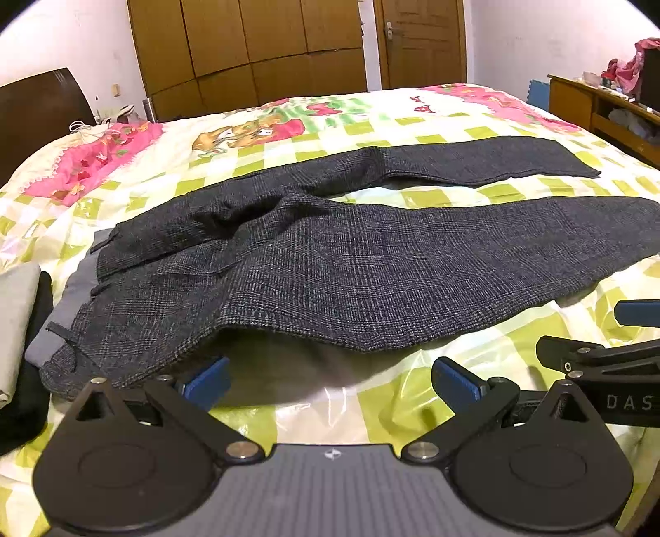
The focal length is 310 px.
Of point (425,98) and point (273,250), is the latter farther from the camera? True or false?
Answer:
false
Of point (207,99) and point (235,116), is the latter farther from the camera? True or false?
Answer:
false
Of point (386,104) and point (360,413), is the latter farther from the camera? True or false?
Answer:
false
